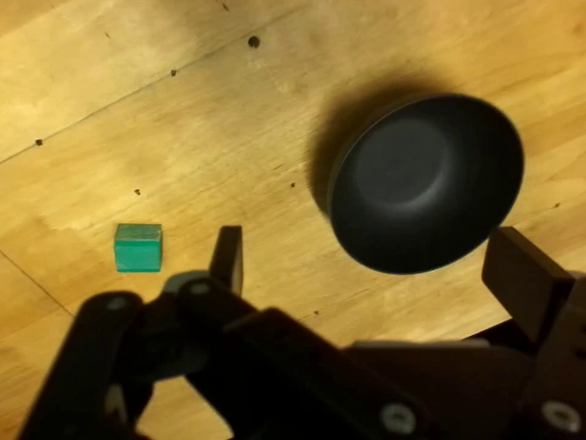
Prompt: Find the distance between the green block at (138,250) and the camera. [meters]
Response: approximately 0.413 m

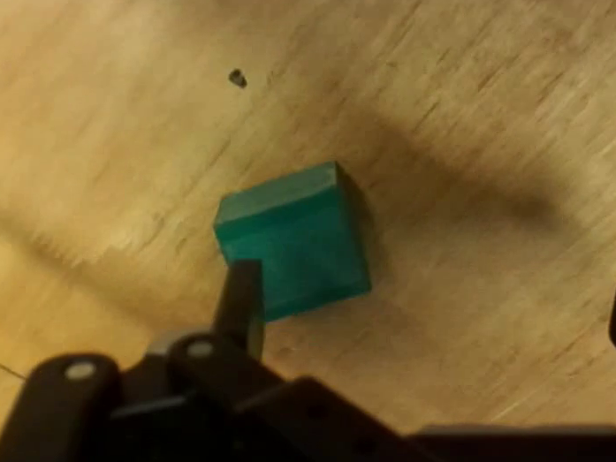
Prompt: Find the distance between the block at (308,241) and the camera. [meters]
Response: approximately 0.191 m

